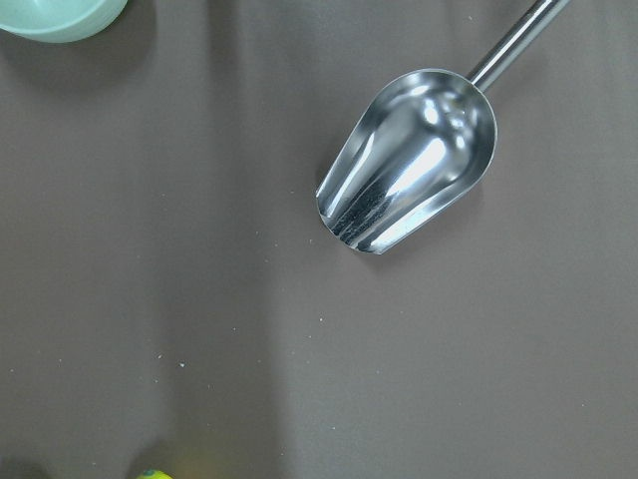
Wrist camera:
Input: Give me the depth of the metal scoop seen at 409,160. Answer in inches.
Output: I'd estimate 13.8in.
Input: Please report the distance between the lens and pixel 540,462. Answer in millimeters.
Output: That's 363mm.
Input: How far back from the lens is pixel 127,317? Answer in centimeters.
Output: 37.3cm.
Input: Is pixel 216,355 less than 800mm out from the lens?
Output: yes
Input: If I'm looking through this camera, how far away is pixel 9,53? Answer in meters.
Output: It's 0.383m away.
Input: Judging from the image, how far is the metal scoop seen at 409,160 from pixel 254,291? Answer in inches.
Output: ~6.3in
